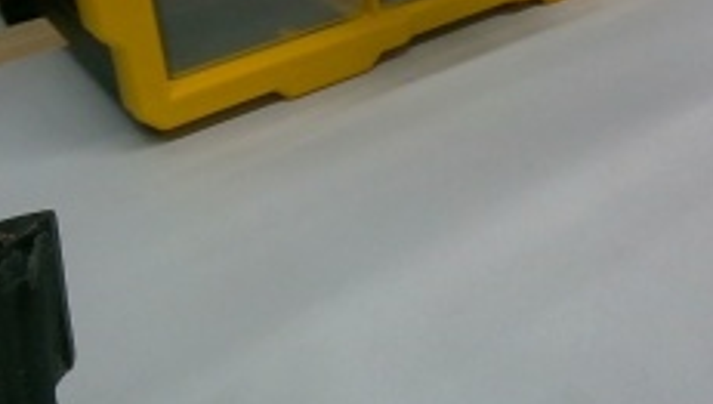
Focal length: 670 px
Input: Could you estimate how far pixel [328, 41] is from the camera (m)?
Output: 0.334 metres
Input: Looking at this photo, what's the depth of pixel [162, 131] (m)?
Output: 0.315 metres
Input: From the camera's point of view, how much farther is pixel [702, 69] than pixel [625, 306] (m)?
Output: 0.130 metres
Input: pixel [134, 1] vs pixel [285, 331], which is further away
Output: Pixel [134, 1]
